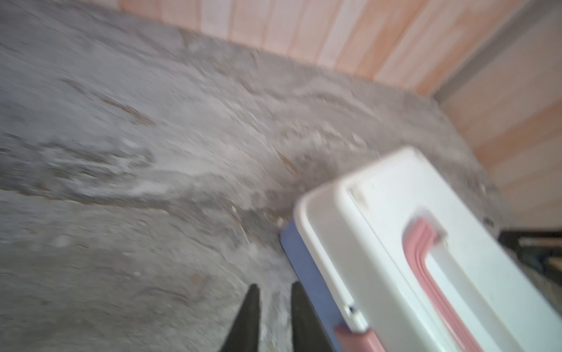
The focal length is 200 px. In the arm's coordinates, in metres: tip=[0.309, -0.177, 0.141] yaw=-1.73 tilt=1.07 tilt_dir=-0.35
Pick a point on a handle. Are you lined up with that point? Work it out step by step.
Handle: pixel (420, 237)
Going straight down, the gripper lands at: (231, 307)
Error right in the image ~ 0.130 m
Error up in the image ~ 0.041 m
Image right, in the arm's axes = (cos(yaw), sin(yaw)) = (cos(-1.73), sin(-1.73)) = (-0.159, -0.987)
Image up, in the arm's axes = (-sin(yaw), cos(yaw)) = (0.987, -0.159)
Move = error right * image right + error up * image up = 0.130 * (-0.159, -0.987) + 0.041 * (0.987, -0.159) = (0.020, -0.135) m
Goal = tip + move = (0.309, -0.177) + (0.020, -0.135) = (0.329, -0.312) m
Distance to move = sqrt(0.020**2 + (-0.135)**2) = 0.136 m
Lined up (within 0.02 m)? 0.136 >= 0.02, so no
